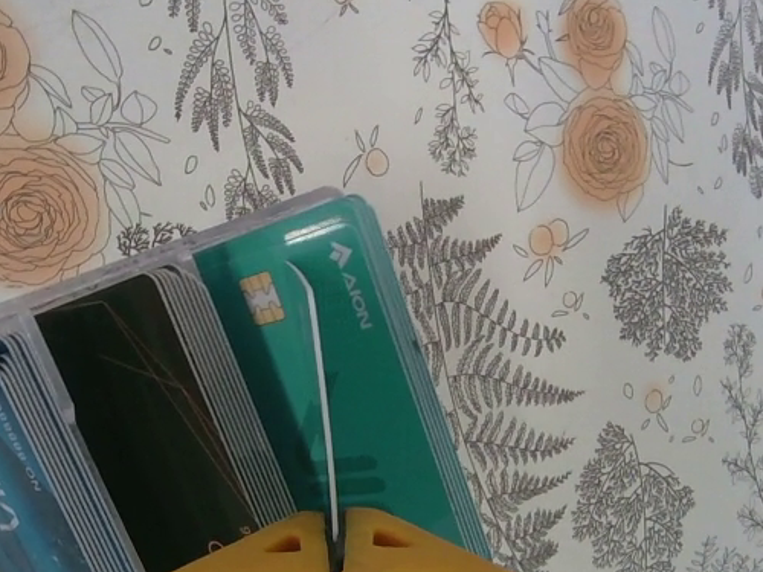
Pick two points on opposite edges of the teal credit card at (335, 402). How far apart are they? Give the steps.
Physical span ≈ 3.2 cm
Opposite edges: (266, 427), (410, 375)
Apparent span = √((410 - 266)² + (427 - 375)²) = 153 px
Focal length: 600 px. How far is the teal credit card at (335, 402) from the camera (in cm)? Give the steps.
Distance = focal length · physical span / apparent span = 600 · 3.2 / 153 = 12.5 cm
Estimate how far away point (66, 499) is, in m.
0.122
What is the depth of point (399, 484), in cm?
12.8
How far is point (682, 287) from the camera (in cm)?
23.4
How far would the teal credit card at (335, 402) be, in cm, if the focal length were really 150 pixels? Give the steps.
Distance = focal length · physical span / apparent span = 150 · 3.2 / 153 = 3.1 cm
